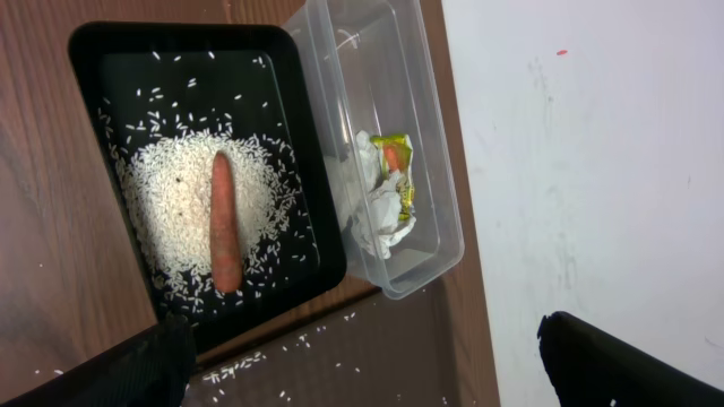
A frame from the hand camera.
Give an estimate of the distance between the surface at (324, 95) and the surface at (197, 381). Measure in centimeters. 29.5
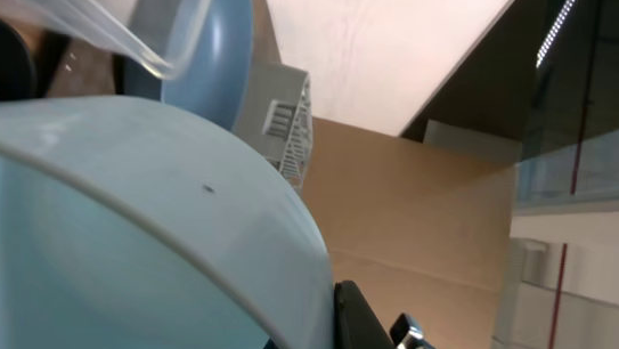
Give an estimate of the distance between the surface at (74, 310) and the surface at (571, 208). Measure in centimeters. 258.3
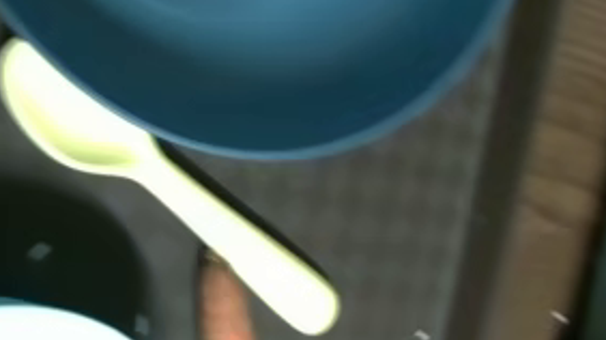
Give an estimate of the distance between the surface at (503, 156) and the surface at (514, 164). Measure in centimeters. 0.9
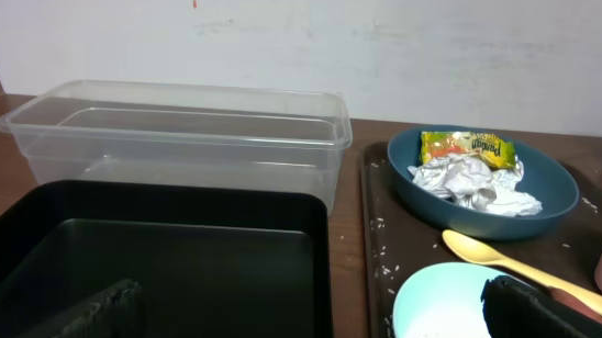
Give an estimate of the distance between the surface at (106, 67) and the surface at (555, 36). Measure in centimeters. 71.4
